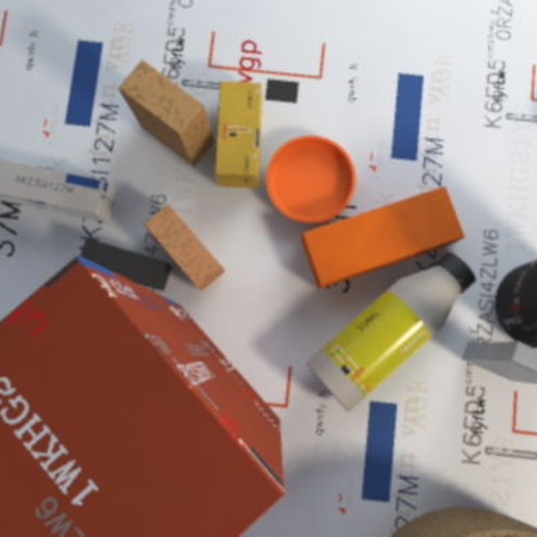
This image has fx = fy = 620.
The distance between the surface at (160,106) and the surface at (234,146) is 6.5 cm.
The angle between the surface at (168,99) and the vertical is 90°.
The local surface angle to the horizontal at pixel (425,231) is 0°.
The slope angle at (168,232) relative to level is 0°.
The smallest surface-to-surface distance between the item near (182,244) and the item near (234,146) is 4.0 cm.
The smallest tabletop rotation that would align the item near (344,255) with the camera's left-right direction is 18°.
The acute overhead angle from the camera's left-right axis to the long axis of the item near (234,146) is 88°.
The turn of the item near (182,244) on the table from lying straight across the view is 49°.
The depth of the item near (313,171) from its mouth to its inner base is 1.1 cm.
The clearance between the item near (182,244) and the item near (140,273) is 0.5 cm.
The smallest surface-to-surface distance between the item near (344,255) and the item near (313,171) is 0.6 cm.
